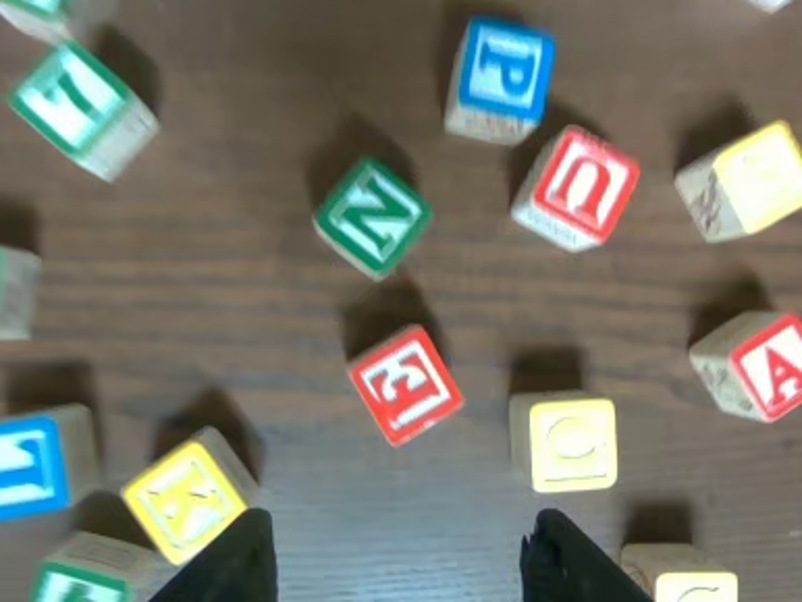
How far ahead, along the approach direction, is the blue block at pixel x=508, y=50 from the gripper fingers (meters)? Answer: 0.174 meters or so.
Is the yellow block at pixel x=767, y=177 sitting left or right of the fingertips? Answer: Right, judging by the image.
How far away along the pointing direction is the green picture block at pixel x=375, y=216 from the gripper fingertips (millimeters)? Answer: I'd say 145 millimeters.
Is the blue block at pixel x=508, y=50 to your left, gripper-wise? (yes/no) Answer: no
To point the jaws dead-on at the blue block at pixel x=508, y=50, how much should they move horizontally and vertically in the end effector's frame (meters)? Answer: Move 0.039 meters right and 0.051 meters up.
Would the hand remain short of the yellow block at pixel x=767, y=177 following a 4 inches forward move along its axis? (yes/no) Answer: yes
